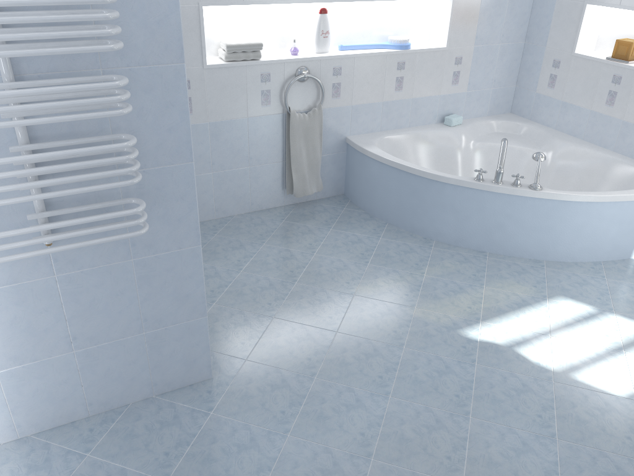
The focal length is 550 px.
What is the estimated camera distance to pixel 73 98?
5.38ft

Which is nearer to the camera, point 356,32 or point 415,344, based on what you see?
point 415,344

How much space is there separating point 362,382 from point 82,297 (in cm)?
120

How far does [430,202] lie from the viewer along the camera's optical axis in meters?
3.42

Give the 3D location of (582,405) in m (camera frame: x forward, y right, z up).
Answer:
(2.31, 1.12, -0.70)

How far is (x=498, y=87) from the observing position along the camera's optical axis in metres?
4.31

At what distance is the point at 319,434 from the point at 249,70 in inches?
85.9

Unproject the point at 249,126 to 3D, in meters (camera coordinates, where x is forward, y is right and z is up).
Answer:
(3.50, -0.43, 0.71)

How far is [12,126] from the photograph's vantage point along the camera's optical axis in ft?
4.83

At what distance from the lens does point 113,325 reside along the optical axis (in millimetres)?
2049

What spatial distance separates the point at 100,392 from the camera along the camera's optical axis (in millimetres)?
2157

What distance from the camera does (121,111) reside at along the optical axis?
1587 mm

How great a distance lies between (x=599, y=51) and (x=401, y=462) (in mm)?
3314

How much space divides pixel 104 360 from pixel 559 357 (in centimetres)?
201

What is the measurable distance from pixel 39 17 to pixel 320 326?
181cm

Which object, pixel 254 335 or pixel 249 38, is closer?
pixel 254 335

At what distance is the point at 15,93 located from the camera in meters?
1.44

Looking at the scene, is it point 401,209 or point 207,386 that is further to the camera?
point 401,209

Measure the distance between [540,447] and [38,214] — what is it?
6.49 feet

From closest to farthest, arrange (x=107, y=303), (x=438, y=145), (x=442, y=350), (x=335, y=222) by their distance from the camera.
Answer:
(x=107, y=303) → (x=442, y=350) → (x=335, y=222) → (x=438, y=145)

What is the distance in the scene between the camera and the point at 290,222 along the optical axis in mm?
3682

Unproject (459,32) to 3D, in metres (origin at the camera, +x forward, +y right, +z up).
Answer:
(3.91, 1.02, 1.46)

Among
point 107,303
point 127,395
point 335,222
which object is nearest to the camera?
point 107,303
